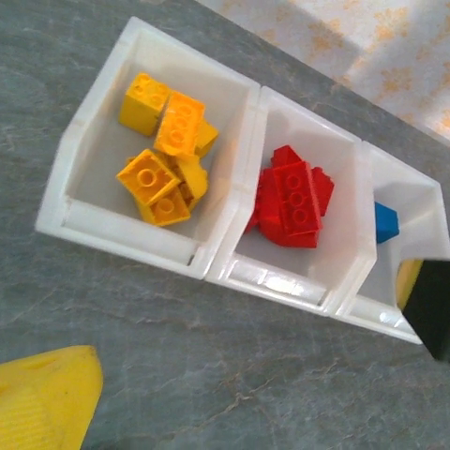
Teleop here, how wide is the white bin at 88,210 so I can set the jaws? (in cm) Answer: I'd estimate 12.1 cm.
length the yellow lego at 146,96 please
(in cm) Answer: Best guess, 4.7 cm.
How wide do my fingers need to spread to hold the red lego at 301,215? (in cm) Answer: I'd estimate 3.3 cm.
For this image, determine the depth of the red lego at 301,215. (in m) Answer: 0.338 m, roughly.
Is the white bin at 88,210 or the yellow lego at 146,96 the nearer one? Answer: the white bin
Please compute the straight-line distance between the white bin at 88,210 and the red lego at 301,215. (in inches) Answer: My estimate is 6.9 in.
